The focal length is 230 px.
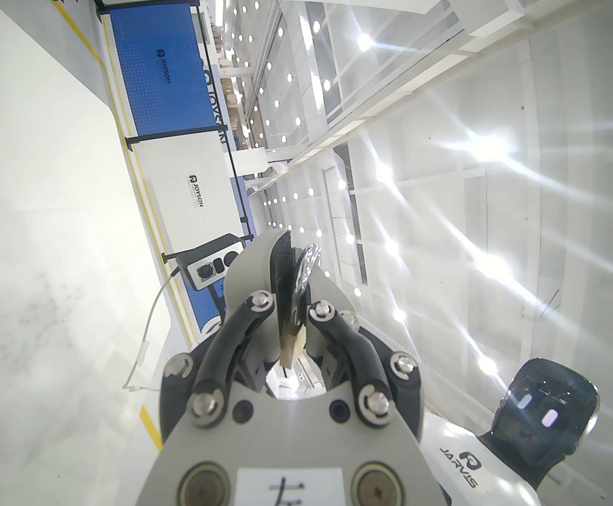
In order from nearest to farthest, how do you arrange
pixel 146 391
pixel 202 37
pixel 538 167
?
pixel 146 391
pixel 202 37
pixel 538 167

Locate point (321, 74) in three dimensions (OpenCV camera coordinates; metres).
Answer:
(0.748, -5.822, 7.276)

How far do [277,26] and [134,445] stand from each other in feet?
37.667

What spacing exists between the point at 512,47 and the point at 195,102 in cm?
580.4

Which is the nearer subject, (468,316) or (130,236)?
(130,236)

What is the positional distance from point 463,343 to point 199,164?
7828 millimetres

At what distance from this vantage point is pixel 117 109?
2380mm

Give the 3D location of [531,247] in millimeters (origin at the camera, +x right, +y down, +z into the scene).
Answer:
(4956, -108, 4557)

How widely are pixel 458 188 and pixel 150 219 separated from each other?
640.9cm

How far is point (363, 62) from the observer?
5.888m

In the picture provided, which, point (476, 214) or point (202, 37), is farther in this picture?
point (476, 214)

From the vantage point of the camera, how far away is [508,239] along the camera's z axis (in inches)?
193.50

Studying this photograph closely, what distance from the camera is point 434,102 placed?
5.288 meters

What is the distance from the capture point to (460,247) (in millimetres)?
5781

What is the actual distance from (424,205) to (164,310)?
684.6 centimetres

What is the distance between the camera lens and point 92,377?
0.904 ft

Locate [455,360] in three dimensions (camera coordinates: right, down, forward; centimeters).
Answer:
(472.2, 323.0, 665.6)

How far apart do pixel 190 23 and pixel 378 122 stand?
5527mm

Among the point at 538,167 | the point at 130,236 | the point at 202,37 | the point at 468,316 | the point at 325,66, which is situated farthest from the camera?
the point at 325,66

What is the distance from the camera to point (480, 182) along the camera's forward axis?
199.75 inches

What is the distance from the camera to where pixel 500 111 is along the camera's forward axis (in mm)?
4380

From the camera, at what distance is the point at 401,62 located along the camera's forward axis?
5.140 m
